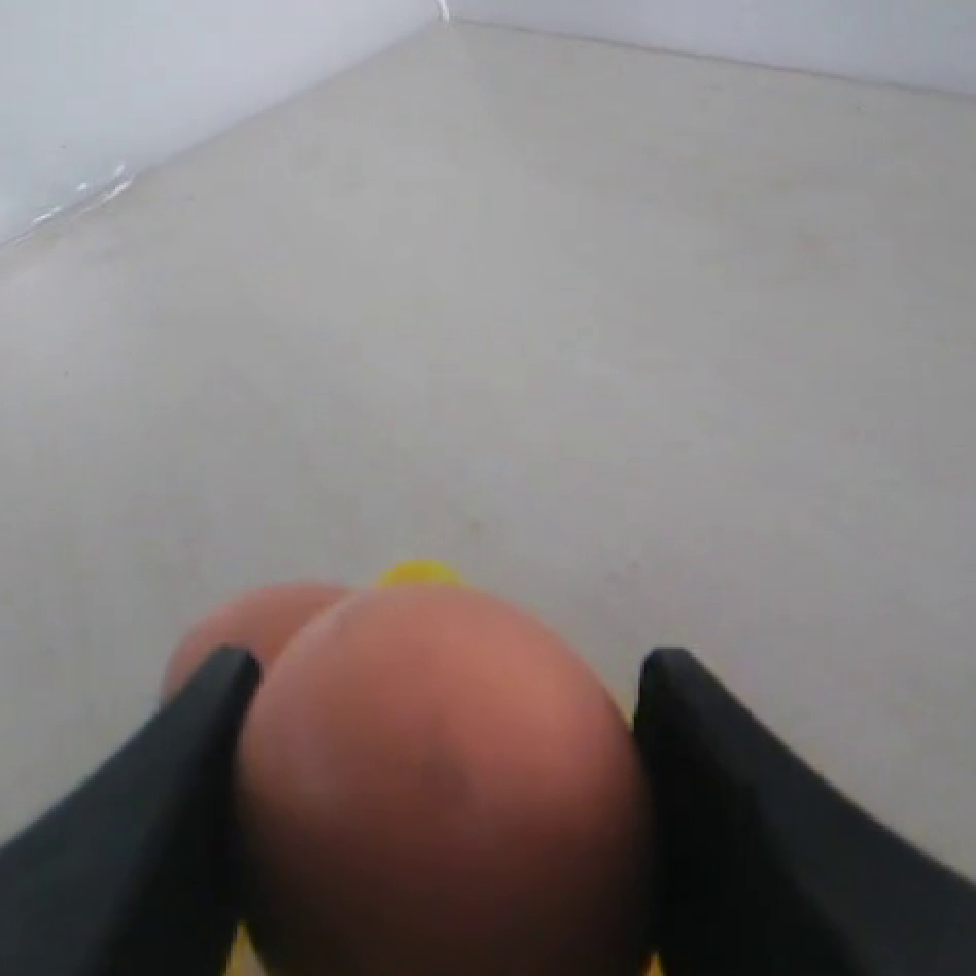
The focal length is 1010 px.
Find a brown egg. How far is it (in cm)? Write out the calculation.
Location: (441, 777)
Opposite edges: (239, 787), (645, 787)
Span in the image = 645 − 239 = 406 px
Physical span ≈ 3.8 cm
Distance = focal length × physical span ÷ span in the image = 1010 × 3.8 ÷ 406 = 9.5 cm
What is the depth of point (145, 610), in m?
0.28
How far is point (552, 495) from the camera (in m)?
0.26
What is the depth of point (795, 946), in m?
0.07
